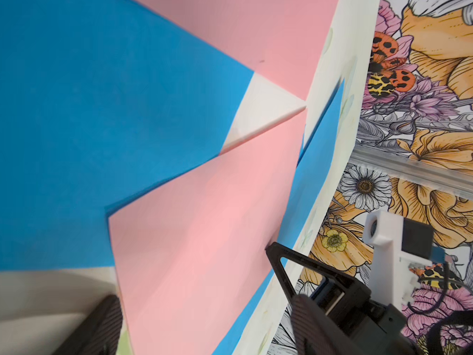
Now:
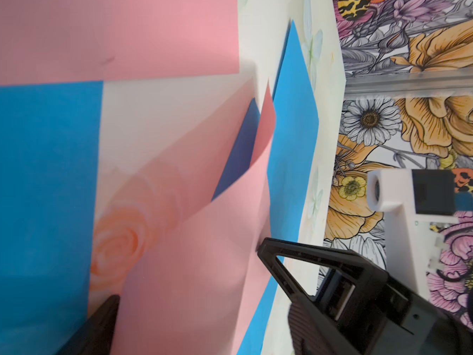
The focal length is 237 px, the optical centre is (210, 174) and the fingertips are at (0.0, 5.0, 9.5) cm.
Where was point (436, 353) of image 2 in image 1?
out of view
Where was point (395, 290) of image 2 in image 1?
[375, 304]
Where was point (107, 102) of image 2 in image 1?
[250, 86]
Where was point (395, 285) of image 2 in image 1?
[374, 302]
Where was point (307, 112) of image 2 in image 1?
[326, 154]
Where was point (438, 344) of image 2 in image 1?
out of view
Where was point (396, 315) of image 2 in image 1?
[374, 318]
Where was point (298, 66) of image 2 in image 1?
[335, 116]
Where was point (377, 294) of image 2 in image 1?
[360, 304]
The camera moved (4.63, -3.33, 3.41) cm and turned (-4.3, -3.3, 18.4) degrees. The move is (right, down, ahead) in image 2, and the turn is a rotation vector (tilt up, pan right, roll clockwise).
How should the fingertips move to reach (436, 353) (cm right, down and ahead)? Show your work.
Match in image 1: out of view, so can't triangulate
Depth ≈ 14.7 cm
Right of the camera ≈ 14.1 cm
Down from the camera ≈ 10.4 cm
Offset = (right, down, depth) − fingertips = (14.1, 10.4, 14.7) − (0.0, 5.0, 9.5) = (14.1, 5.4, 5.2) cm
If I closed now, would that point be between the fingertips? no
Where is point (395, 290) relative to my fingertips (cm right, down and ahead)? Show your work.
Match in image 1: (375, 304)
Lens distortion: small
With the camera's turn undone = (375, 304) rotated by (4.3, 3.3, -18.4) degrees = (422, 227)
Parallax in y = 227 − 290 = -63 px
Pixels from centre = 227 − 174 = 53 px
Depth = (focal length × move down − pixels from centre × move ahead) ÷ parallax = (237 × (-3.33) − 53 × 3.41) ÷ (-63) = (-789.21 − 180.73) ÷ (-63) = -969.94 ÷ (-63) = 15.4 cm
Right of the camera ≈ 12.1 cm
Down from the camera ≈ 7.1 cm
Offset = (right, down, depth) − fingertips = (12.1, 7.1, 15.4) − (0.0, 5.0, 9.5) = (12.1, 2.1, 5.9) cm
If I closed now, would that point be between the fingertips? no
